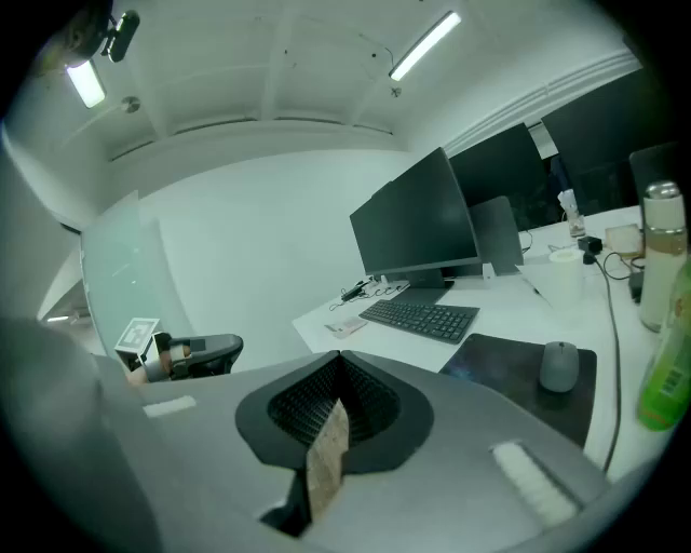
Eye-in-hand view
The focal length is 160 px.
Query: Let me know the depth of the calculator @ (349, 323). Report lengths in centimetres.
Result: 61.6 centimetres
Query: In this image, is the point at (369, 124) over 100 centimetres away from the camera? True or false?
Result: true
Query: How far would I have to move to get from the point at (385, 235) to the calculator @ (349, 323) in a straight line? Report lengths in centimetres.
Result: 36.7 centimetres
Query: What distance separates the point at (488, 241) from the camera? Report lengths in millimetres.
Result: 434 millimetres
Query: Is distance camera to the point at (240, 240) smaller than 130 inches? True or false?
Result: true
